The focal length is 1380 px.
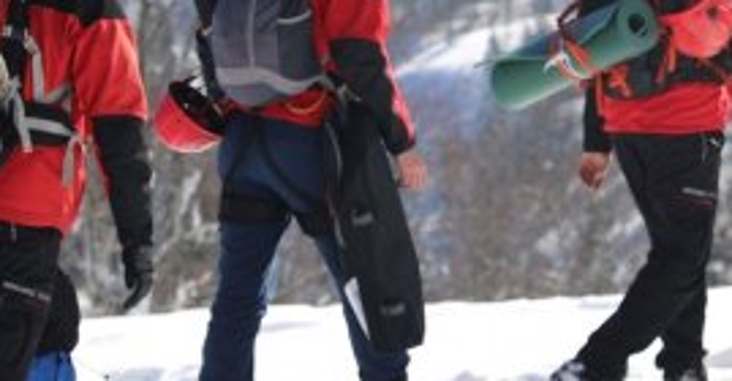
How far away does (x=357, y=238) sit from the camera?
421cm

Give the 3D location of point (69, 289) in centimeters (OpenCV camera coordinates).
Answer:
(-87, 29, 417)

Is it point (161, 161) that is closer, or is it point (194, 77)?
point (194, 77)

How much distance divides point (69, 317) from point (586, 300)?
12.9 ft

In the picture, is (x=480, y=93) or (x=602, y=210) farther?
(x=480, y=93)

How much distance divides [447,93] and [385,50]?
2011 inches

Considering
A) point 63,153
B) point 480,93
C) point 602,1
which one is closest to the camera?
point 63,153

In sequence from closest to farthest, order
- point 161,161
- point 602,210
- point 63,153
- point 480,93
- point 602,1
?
point 63,153
point 602,1
point 161,161
point 602,210
point 480,93

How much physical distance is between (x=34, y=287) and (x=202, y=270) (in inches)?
653

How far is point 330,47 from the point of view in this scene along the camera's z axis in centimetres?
409

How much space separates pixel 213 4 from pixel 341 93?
541 millimetres

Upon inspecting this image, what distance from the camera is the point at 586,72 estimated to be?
4504 mm

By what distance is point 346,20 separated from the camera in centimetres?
406

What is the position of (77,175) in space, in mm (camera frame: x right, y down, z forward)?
(-802, -43, 3916)

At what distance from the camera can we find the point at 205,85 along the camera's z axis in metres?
4.48

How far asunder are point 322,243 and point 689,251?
4.08 ft

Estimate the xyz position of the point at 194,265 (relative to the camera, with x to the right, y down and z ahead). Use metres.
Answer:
(-2.40, 1.04, 19.69)

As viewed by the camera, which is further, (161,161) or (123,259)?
(161,161)

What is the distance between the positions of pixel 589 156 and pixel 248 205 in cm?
142

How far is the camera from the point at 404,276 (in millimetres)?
4260

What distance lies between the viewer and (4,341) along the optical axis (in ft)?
12.3

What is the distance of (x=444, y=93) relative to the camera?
180ft

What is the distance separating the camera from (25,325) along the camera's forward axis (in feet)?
12.4
